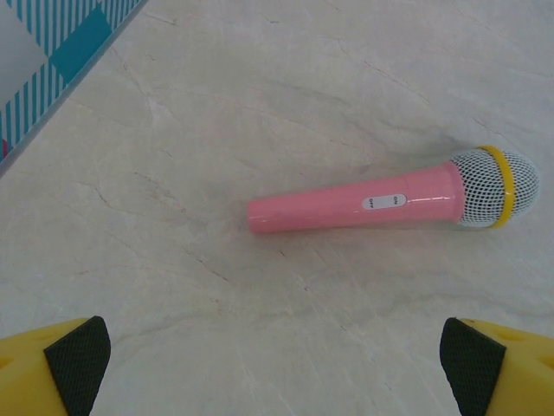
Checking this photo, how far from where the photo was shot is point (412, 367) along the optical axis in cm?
19.5

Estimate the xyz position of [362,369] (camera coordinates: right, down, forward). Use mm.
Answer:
(52, 93, 196)

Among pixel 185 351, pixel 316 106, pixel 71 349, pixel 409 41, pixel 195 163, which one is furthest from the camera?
pixel 409 41

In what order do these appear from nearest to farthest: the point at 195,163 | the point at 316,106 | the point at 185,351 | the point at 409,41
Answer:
1. the point at 185,351
2. the point at 195,163
3. the point at 316,106
4. the point at 409,41

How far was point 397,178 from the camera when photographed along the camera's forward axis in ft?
0.694

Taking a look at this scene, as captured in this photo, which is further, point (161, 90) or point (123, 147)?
point (161, 90)

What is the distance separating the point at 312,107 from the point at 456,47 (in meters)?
0.149

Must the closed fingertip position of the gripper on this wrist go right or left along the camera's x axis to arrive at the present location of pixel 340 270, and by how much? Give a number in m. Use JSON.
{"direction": "right", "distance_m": 0.044}

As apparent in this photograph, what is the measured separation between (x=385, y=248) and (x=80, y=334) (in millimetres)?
189

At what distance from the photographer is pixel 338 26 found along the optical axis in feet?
1.044

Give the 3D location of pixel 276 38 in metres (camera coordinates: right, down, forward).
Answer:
(0.004, -0.158, 0.314)

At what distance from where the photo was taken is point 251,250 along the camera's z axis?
0.748ft

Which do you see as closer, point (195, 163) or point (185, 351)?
point (185, 351)

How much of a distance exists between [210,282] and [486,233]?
0.616 feet

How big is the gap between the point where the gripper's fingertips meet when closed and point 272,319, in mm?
121

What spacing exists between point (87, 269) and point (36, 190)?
8.1 centimetres

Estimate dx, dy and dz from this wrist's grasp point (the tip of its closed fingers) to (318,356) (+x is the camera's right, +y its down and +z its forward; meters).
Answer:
(0.026, 0.052, 0.107)

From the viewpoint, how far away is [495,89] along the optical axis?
0.281 metres

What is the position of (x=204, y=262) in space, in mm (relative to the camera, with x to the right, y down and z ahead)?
(-45, 35, 225)

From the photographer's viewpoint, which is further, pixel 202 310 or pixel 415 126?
pixel 415 126

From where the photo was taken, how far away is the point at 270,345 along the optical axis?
0.665 feet

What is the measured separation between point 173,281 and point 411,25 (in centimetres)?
30.9

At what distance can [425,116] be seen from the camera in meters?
0.271

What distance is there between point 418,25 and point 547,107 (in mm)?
131

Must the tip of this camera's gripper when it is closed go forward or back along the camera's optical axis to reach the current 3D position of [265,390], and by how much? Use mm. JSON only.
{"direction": "forward", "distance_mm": 100}

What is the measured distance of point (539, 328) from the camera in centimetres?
20.2

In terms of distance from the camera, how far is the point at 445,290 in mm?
213
